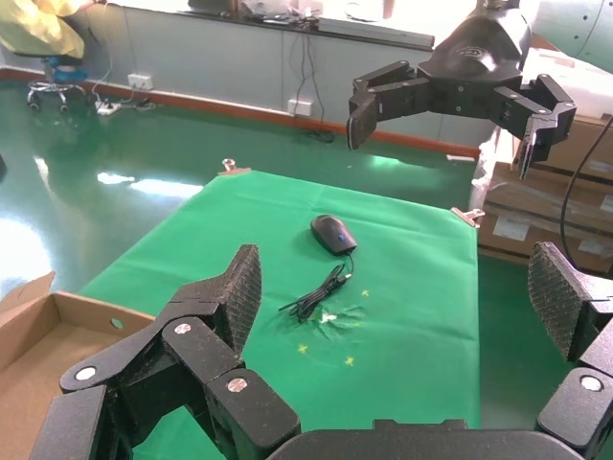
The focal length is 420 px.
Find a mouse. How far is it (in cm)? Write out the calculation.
Position in the image: (332, 234)
Endpoints: (321, 245), (345, 224)
Apparent size = √((345 - 321)² + (245 - 224)²) = 32 px
Real size ≈ 6.2 cm
Distance = focal length · real size / apparent size = 420 · 6.2 / 32 = 81.4 cm
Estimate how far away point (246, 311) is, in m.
0.138
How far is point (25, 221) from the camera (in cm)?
203.0
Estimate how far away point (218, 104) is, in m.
3.338
